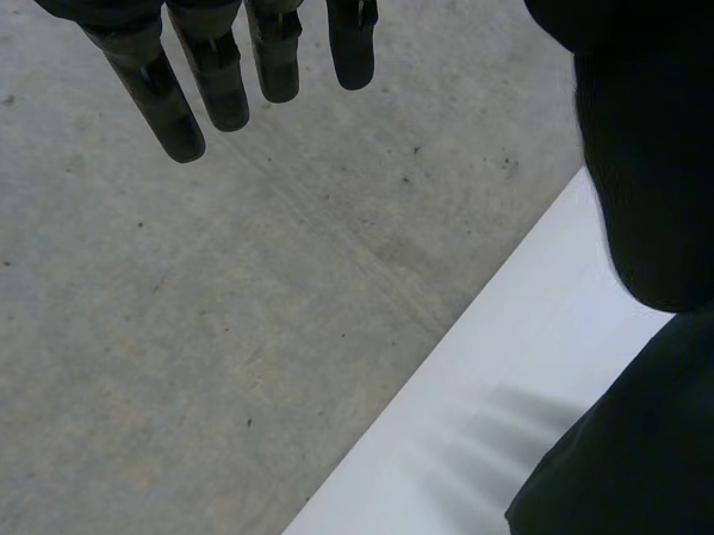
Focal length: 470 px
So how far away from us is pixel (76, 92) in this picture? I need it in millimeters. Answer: 473 mm
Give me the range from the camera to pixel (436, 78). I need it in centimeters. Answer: 56.0 cm
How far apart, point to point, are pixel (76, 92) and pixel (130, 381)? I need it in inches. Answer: 11.6 in
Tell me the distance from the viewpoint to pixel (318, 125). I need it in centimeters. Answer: 52.3 cm
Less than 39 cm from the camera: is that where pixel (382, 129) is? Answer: No
